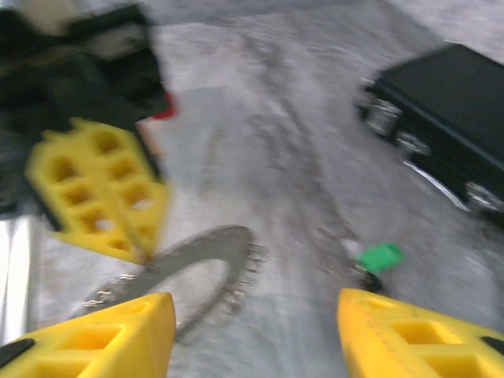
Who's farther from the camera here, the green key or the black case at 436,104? The black case
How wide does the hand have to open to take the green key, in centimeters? About 2.4 cm
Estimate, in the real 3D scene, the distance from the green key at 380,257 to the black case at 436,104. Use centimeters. About 19.6 cm
